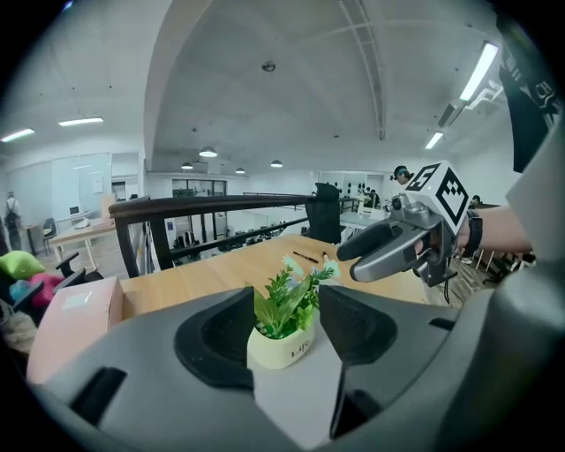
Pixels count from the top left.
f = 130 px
| range to the spot at pixel [214, 145] | 5.25 meters |
| the small cream pot at [280, 342] camera distance | 0.15 meters |
| the spot at pixel [281, 165] camera distance | 5.67 meters |
| dist the spot at pixel [187, 146] to the small cream pot at [280, 342] | 7.42 meters |
| the spot at pixel [386, 245] camera depth | 0.13 meters |
| the spot at pixel [304, 148] depth value | 5.68 meters |
